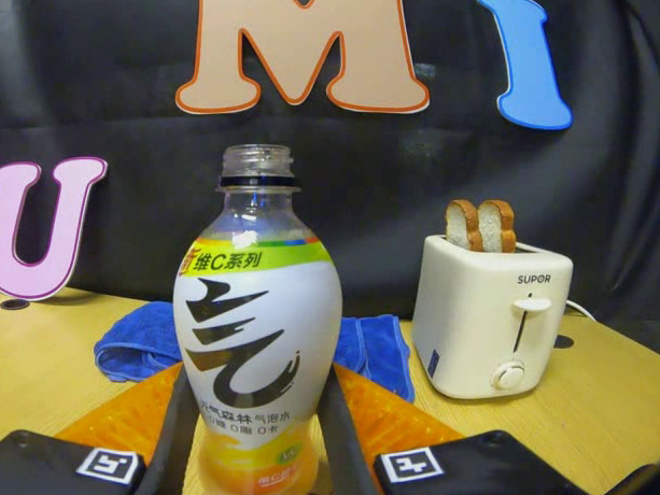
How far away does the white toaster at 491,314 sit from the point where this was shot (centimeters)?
28.8 cm.
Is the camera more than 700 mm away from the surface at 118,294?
No.
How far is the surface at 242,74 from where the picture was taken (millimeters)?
453 mm.
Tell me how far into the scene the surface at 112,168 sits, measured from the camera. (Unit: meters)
0.475 m.
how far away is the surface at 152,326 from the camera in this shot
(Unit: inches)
14.3 in.
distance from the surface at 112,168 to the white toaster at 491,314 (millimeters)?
583 mm.
